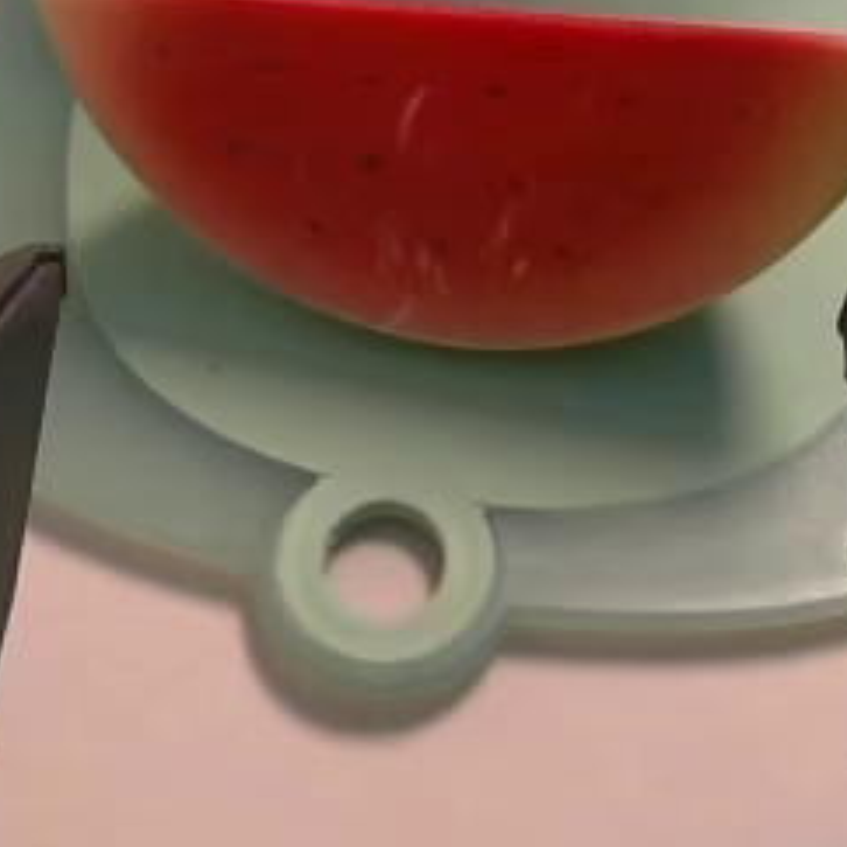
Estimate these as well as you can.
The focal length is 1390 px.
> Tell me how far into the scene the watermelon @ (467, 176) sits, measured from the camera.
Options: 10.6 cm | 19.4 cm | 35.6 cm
19.4 cm
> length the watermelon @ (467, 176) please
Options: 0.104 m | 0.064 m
0.104 m
